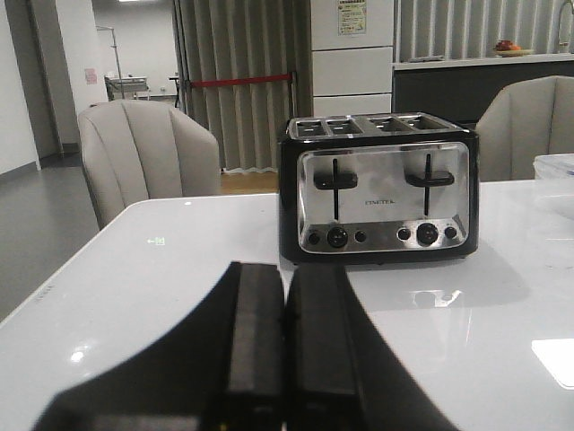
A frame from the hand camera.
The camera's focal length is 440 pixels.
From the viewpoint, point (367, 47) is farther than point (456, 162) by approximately 261 cm.
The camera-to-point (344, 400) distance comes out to 7 cm.
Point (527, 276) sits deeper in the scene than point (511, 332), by 11 cm.
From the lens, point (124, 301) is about 54 cm away.
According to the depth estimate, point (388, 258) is 58 cm from the camera.
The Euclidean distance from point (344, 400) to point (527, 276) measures 56 cm.
